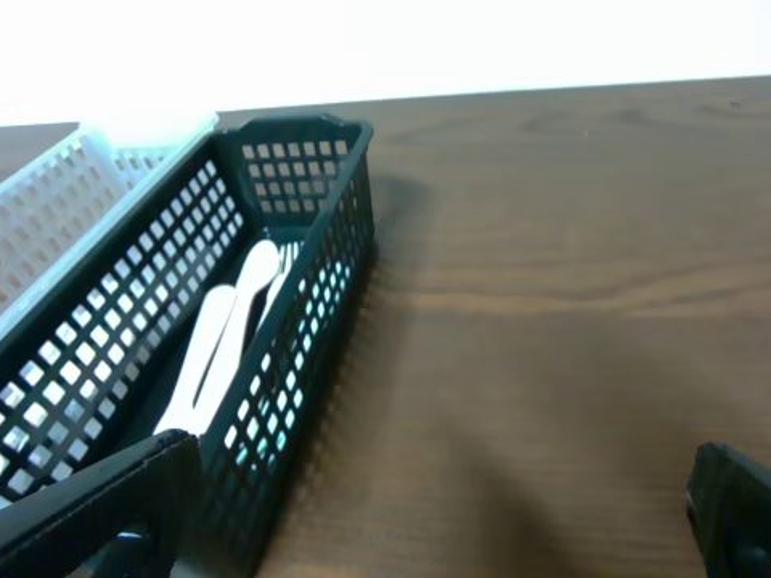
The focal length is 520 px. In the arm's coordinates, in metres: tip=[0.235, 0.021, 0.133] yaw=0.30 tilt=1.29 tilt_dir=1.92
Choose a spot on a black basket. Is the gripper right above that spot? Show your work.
Black basket: pixel (58, 400)
Spot straight below the gripper: below the image
Gap right in the image ~ -0.204 m
Gap up in the image ~ 0.103 m
Image right, in the arm's axes = (cos(yaw), sin(yaw)) = (cos(0.30), sin(0.30)) = (0.955, 0.296)
Image up, in the arm's axes = (-sin(yaw), cos(yaw)) = (-0.296, 0.955)
Move = gap right * image right + gap up * image up = -0.204 * (0.955, 0.296) + 0.103 * (-0.296, 0.955) = (-0.225, 0.038) m
Goal = tip + move = (0.235, 0.021) + (-0.225, 0.038) = (0.010, 0.059) m
Distance to move = sqrt((-0.225)**2 + 0.038**2) = 0.228 m
Lined up (within 0.02 m)? 0.228 >= 0.02, so no
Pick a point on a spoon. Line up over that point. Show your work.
Spoon: pixel (259, 270)
Spot straight below the gripper: below the image
Gap right in the image ~ -0.154 m
Gap up in the image ~ 0.237 m
Image right, in the arm's axes = (cos(yaw), sin(yaw)) = (cos(0.30), sin(0.30)) = (0.955, 0.296)
Image up, in the arm's axes = (-sin(yaw), cos(yaw)) = (-0.296, 0.955)
Move = gap right * image right + gap up * image up = -0.154 * (0.955, 0.296) + 0.237 * (-0.296, 0.955) = (-0.217, 0.181) m
Goal = tip + move = (0.235, 0.021) + (-0.217, 0.181) = (0.018, 0.202) m
Distance to move = sqrt((-0.217)**2 + 0.181**2) = 0.283 m
Lined up to begin with (within 0.02 m)? 0.283 >= 0.02, so no
